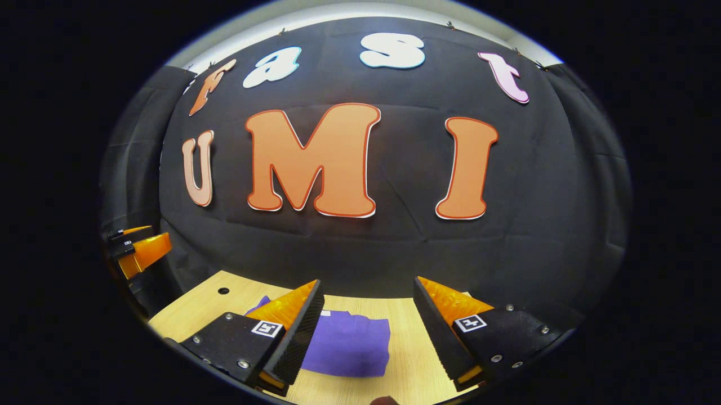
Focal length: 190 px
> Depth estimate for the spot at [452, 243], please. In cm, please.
45.5 cm
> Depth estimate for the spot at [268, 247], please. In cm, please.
49.8 cm
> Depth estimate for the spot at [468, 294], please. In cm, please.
54.5 cm
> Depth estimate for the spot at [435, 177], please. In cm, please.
38.9 cm
